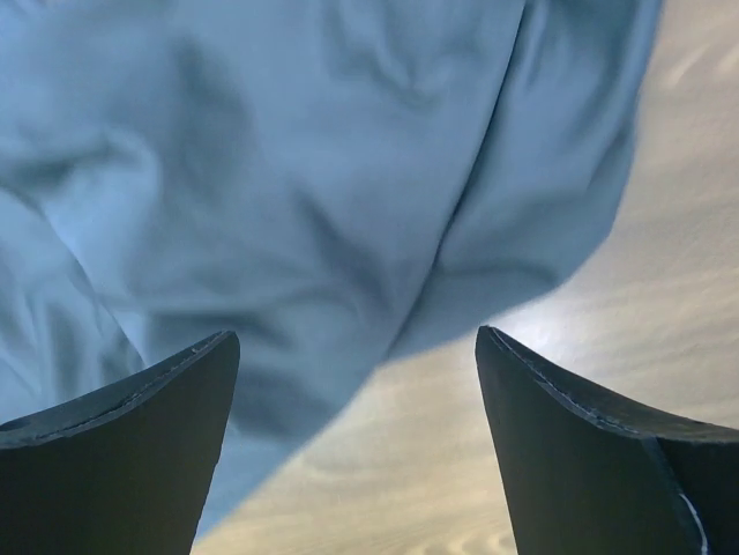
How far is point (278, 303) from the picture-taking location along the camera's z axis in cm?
23.3

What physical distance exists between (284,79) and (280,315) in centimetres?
11.4

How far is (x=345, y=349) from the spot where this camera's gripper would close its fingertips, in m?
0.087

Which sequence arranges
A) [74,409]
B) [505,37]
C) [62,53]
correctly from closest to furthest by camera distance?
[74,409] → [505,37] → [62,53]

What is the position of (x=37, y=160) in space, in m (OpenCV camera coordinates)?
(-0.172, -0.062, 0.232)

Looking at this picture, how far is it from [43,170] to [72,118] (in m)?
0.032

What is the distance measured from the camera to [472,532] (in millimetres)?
247

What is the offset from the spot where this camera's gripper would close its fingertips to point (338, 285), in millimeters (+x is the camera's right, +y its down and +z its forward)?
(-11, -17, 79)

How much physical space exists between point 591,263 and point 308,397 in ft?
0.513

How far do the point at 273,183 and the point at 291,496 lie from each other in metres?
0.171

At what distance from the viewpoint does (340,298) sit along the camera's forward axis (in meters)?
0.229

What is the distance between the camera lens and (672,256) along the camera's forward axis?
21.0 cm

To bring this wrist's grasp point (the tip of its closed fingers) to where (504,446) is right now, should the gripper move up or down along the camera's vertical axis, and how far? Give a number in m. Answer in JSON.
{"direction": "down", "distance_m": 0.025}

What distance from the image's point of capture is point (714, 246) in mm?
208

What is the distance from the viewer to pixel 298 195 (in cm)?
22.2

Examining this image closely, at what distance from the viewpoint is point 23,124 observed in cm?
22.9

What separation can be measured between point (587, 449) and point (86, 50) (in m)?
0.266

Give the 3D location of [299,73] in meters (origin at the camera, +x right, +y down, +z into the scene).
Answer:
(-0.034, -0.096, 0.211)

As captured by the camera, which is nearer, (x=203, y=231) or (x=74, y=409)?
(x=74, y=409)

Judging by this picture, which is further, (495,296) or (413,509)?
(413,509)

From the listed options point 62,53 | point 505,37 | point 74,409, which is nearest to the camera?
point 74,409

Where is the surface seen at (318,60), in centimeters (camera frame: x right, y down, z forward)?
(-2.5, -10.1, 20.9)

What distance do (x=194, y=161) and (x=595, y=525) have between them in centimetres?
21.8

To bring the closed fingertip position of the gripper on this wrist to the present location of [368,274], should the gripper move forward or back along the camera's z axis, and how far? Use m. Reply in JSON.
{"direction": "forward", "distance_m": 0.077}

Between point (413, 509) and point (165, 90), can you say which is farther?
point (413, 509)

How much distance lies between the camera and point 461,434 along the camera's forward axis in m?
0.237

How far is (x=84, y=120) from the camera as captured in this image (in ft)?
0.739
